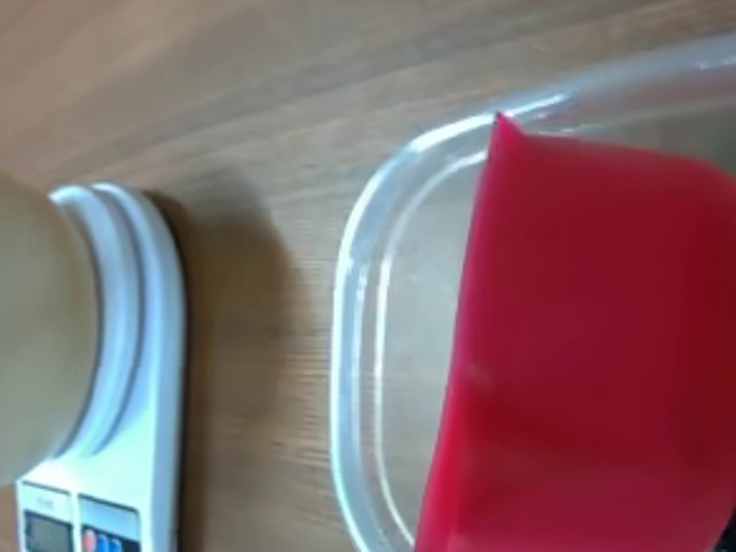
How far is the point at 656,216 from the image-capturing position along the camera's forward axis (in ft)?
0.420

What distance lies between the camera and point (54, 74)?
56.1 cm

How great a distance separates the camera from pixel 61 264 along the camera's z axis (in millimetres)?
370

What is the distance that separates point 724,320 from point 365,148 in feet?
0.715

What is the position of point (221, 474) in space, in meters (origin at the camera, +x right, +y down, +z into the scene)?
(-0.066, 0.091, 0.371)

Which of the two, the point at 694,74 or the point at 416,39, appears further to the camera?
the point at 416,39

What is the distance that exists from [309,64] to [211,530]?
212 millimetres

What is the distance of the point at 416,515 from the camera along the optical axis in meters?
0.201

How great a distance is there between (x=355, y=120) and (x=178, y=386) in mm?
152

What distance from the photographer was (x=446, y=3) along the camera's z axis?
304 mm

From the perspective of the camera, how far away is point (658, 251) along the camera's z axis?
12.6cm

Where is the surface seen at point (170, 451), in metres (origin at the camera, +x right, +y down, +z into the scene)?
(-0.091, 0.082, 0.381)

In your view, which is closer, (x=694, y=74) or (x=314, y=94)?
(x=694, y=74)

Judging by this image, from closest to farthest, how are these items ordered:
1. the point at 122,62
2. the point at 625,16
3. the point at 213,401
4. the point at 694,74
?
1. the point at 694,74
2. the point at 625,16
3. the point at 213,401
4. the point at 122,62

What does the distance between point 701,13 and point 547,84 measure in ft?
0.172

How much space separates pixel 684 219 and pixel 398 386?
100mm

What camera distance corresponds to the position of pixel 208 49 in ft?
1.381

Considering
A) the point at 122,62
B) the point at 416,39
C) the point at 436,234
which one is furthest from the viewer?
the point at 122,62

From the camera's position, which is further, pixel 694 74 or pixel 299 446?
pixel 299 446

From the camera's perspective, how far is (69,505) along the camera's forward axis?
1.411ft

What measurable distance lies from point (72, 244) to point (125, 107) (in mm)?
127

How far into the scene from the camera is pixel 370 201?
20.8 cm

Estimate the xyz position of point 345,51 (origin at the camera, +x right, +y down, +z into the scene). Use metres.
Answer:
(-0.009, -0.091, 0.342)
